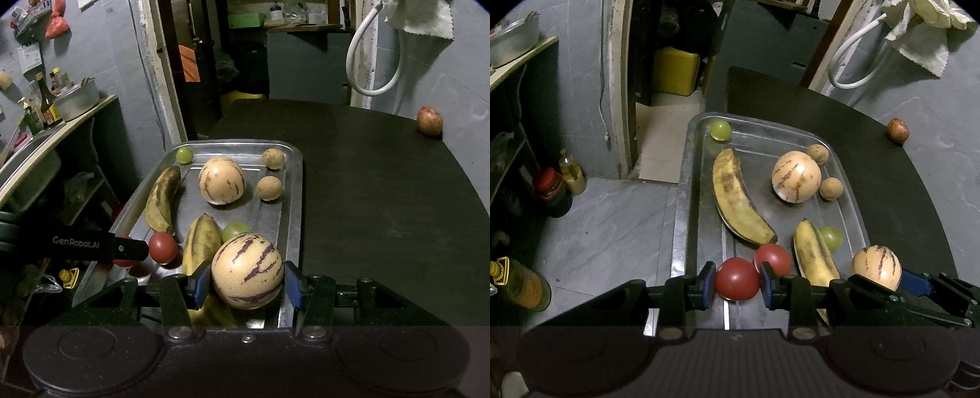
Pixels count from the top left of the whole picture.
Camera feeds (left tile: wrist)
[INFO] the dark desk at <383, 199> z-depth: 250 mm
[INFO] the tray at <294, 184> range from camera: 259 mm
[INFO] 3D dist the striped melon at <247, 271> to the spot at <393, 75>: 763 mm
